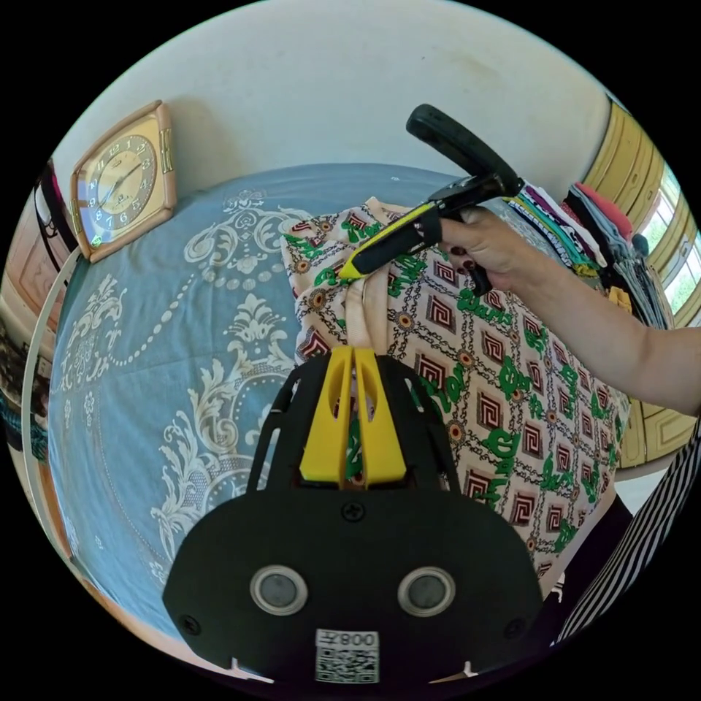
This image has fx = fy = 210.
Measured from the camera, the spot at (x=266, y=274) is 30.9 cm away.
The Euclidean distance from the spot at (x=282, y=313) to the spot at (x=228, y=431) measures 17.5 cm.
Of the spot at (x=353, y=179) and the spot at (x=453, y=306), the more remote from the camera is the spot at (x=353, y=179).
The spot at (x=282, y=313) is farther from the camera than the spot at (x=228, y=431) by 7.2 cm.
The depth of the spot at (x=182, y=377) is 22.8 cm.
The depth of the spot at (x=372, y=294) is 28.5 cm.
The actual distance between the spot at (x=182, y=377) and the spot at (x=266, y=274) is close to 20.8 cm.
